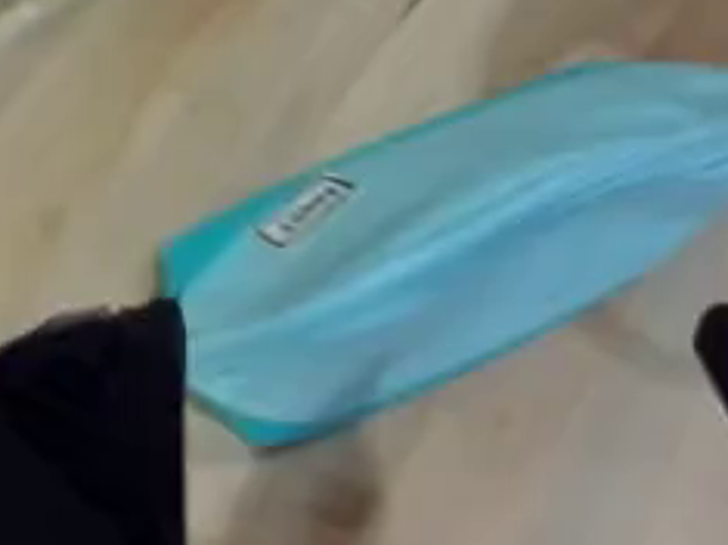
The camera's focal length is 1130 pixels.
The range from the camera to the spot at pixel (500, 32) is 18.2 in.
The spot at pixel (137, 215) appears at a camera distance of 15.1 in.
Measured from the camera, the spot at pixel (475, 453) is 16.4 in away.
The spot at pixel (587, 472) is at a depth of 17.0 in.
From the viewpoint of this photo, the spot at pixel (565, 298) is 15.5 in away.
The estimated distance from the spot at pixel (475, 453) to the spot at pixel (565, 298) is 2.6 in.
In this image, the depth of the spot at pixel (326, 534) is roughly 15.2 in.
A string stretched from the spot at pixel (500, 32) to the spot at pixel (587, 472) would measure 6.8 in.
